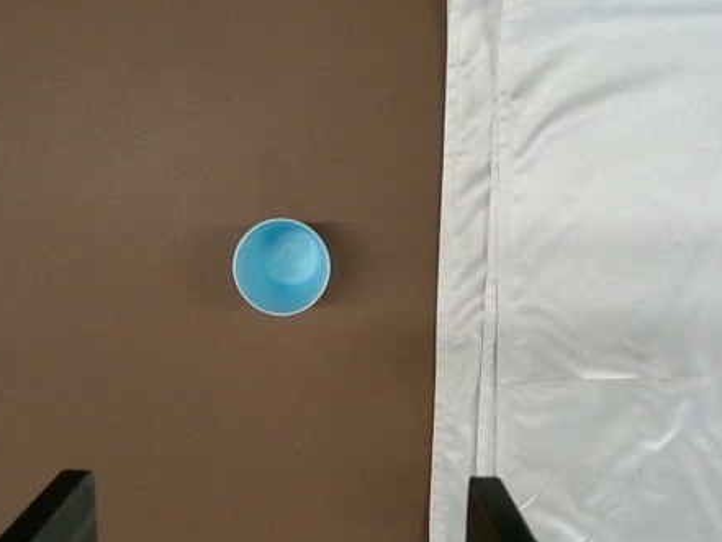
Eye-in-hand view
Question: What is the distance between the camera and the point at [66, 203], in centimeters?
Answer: 56.7

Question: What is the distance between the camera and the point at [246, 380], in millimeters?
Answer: 591

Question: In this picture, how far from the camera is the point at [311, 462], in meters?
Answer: 0.601

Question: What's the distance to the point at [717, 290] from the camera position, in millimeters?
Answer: 584

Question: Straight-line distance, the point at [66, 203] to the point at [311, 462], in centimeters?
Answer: 33.3

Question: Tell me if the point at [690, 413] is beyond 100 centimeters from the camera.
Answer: No.

